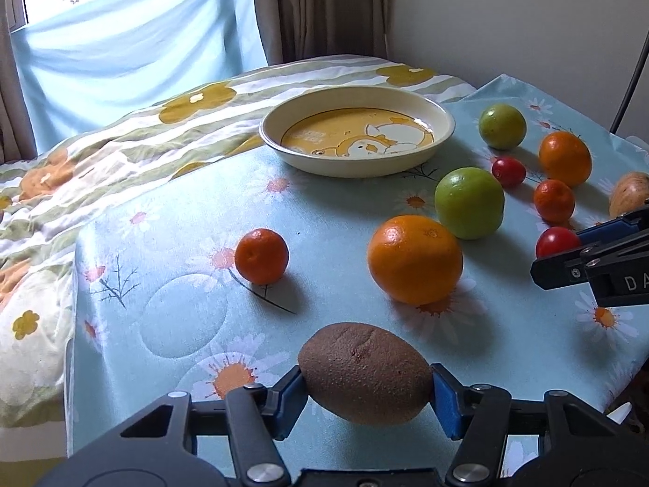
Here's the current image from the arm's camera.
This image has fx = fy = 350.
> Does `assert z(the orange at (414, 257)) >= z(the brown kiwi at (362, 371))` pass, with z the distance along the camera's optical axis?
Yes
> When the daisy-print blue cloth at (167, 316) is dragged toward the photo's centre, which side of it leads, left or right?
Right
> With y pointing up, when moving the mouse from the brown kiwi to the orange at (414, 257), is the vertical offset negative or positive?
Positive
